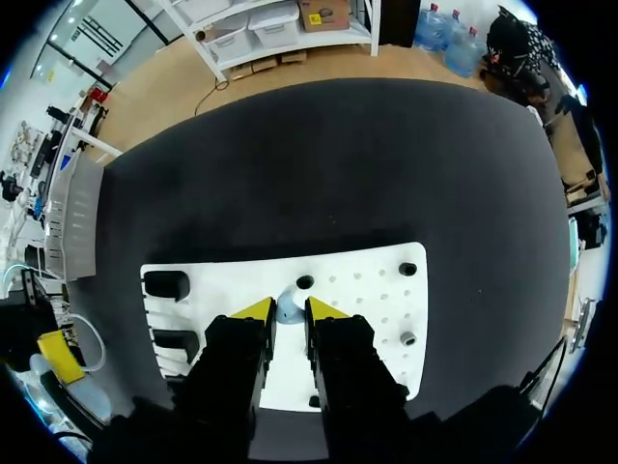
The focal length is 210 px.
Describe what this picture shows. A gripper with yellow-tipped fingers reaches over a white board with holes and dark pieces on a black table, with shelves and other equipment in the room behind.
Is pixel [280, 199] farther from the camera than the short black peg located at [306, 282], or is it the other way around? pixel [280, 199]
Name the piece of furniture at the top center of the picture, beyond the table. It is a white shelving unit holding storage bins and a cardboard box.
Can you measure pixel [395, 343] to the short black peg located at [306, 282]? A rough figure will do. Write numbers in words. ninety-three millimetres
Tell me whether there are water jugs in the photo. Yes, there are large blue water jugs on the floor in the background.
